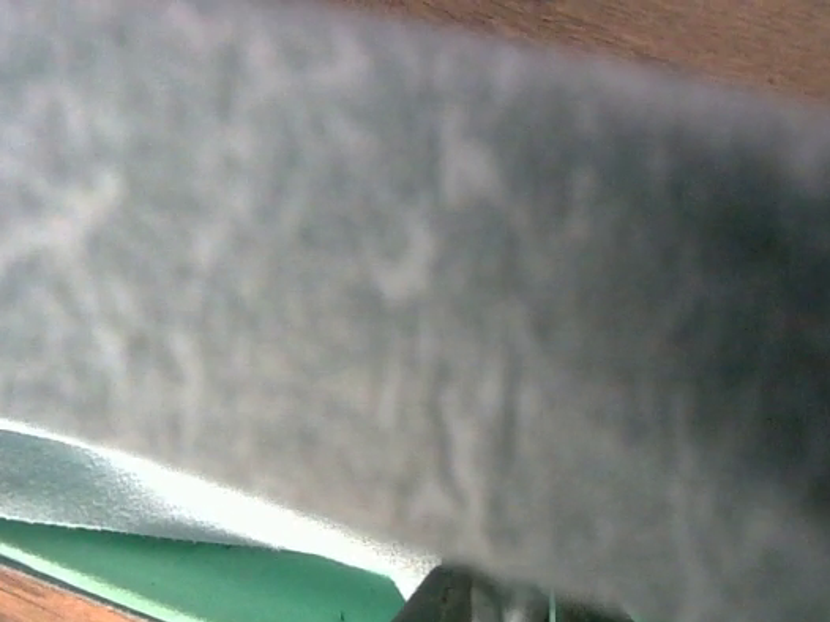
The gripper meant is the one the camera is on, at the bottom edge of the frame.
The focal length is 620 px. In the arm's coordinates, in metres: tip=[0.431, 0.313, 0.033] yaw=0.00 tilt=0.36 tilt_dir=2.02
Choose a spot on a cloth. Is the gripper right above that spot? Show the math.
Cloth: at (601, 332)
Going straight down, the gripper lands at: (513, 597)
Gap right in the picture ~ 0.013 m
Gap up in the picture ~ 0.041 m
Picture right, in the arm's axes = (cos(yaw), sin(yaw)) = (cos(0.00), sin(0.00)) = (1.000, 0.000)
Picture up, in the arm's axes = (-sin(yaw), cos(yaw)) = (0.000, 1.000)
Move = gap right * picture right + gap up * picture up = 0.013 * (1.000, 0.000) + 0.041 * (0.000, 1.000) = (0.013, 0.041) m
Goal = tip + move = (0.431, 0.313) + (0.013, 0.041) = (0.444, 0.354) m
Length of the move = sqrt(0.013**2 + 0.041**2) = 0.043 m
Lined up (within 0.02 m)? 0.043 >= 0.02, so no
